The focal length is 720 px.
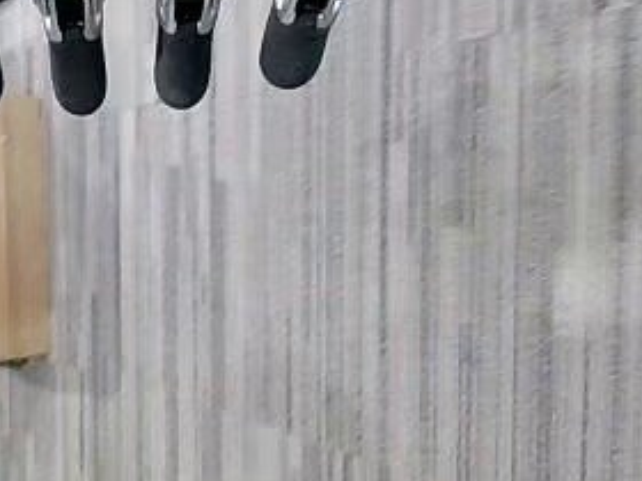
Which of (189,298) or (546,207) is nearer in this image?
(546,207)

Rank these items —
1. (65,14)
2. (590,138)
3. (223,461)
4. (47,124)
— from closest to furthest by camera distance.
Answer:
1. (65,14)
2. (590,138)
3. (223,461)
4. (47,124)

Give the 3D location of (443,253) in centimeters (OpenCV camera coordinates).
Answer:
(10.3, 1.0, 69.5)

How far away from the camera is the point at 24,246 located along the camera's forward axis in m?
1.029

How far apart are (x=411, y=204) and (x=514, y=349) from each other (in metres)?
0.148

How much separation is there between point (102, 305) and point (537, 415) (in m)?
0.578

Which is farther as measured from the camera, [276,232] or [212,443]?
[212,443]

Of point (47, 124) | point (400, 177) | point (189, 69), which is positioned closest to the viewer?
point (189, 69)

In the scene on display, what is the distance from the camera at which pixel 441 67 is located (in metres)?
0.676

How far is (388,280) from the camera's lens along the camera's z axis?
727 millimetres

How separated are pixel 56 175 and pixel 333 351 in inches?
20.59

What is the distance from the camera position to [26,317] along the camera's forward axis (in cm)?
103.7

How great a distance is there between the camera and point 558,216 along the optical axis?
638 mm

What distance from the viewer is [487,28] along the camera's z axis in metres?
0.648

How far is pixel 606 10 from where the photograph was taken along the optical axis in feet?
1.970

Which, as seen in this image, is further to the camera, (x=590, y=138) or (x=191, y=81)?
(x=590, y=138)

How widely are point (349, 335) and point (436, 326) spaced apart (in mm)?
92

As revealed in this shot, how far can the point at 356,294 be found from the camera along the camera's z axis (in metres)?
0.750

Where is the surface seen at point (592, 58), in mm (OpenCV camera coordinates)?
(196, -138, 610)

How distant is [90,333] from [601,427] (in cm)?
65.4

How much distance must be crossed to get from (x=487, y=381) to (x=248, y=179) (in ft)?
1.026

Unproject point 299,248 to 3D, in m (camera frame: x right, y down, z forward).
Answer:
(-0.024, 0.008, 0.785)

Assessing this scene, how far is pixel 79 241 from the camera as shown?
101.2cm
